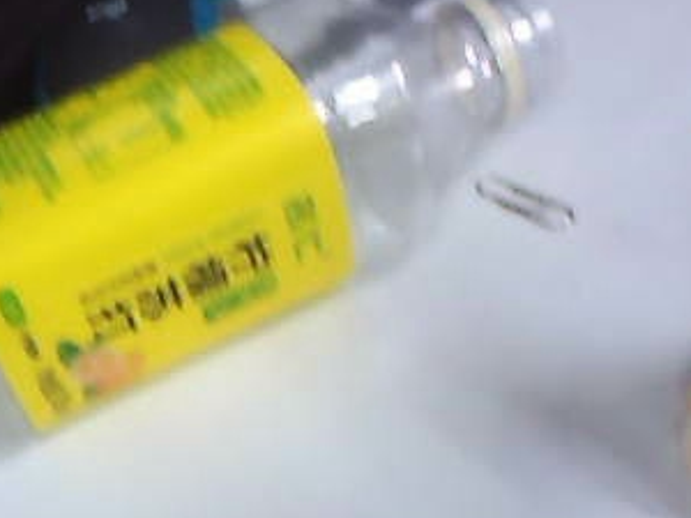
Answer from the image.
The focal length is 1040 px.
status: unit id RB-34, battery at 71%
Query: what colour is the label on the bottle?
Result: mostly yellow
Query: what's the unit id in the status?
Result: the unit id is RB-34.
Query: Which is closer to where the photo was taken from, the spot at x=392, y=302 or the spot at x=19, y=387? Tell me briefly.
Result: The spot at x=19, y=387 sits closer.
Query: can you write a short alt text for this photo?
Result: a blurry close-up of a clear bottle lying on its side on a white surface next to a paper clip.
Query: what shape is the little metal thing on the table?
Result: a long, thin loop with rounded ends
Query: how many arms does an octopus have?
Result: an octopus has eight arms.
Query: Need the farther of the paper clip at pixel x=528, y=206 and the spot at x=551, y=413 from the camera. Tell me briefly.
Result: The paper clip at pixel x=528, y=206 is farther.
